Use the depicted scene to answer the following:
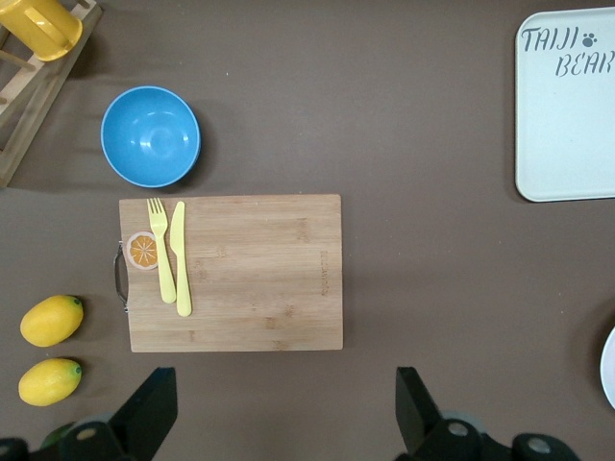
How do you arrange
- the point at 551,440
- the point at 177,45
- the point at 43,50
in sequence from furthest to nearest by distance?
the point at 177,45, the point at 43,50, the point at 551,440

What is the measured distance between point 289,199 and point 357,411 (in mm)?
357

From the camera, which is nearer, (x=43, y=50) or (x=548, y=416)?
(x=43, y=50)

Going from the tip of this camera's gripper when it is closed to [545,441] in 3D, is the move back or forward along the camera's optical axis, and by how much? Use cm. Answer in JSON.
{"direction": "back", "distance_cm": 7.0}

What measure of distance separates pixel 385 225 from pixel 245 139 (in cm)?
24.6

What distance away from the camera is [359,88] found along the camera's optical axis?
0.54 m

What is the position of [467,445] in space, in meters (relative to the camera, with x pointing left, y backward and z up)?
(-0.041, -0.097, -0.055)

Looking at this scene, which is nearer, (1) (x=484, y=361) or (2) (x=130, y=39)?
(2) (x=130, y=39)

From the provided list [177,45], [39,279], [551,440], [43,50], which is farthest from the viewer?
[39,279]

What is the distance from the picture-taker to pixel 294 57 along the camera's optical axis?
1.772 ft

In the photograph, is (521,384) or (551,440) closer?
(551,440)

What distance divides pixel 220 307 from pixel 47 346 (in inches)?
10.25

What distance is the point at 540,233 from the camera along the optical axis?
1.849ft

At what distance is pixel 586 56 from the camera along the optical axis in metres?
0.54

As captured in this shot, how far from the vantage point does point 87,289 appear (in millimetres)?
582

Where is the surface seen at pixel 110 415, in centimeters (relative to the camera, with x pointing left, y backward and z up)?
(32.7, -60.5, -29.6)

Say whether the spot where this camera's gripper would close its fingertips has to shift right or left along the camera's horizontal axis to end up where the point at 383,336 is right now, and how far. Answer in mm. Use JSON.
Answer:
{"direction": "right", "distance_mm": 125}

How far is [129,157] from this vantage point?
0.53 m

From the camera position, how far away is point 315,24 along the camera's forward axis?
535 mm

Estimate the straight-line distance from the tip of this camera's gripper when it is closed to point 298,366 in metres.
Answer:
0.45

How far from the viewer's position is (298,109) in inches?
21.57

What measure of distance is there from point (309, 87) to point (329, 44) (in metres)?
0.07

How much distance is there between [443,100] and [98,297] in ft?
2.00

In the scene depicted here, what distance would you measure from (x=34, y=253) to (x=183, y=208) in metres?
0.25

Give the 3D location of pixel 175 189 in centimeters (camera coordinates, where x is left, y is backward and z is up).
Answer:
(20.5, -56.3, 6.8)

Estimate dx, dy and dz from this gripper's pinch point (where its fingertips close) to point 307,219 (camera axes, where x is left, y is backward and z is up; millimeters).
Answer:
(-5, -388, 85)

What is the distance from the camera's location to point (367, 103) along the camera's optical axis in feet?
1.79
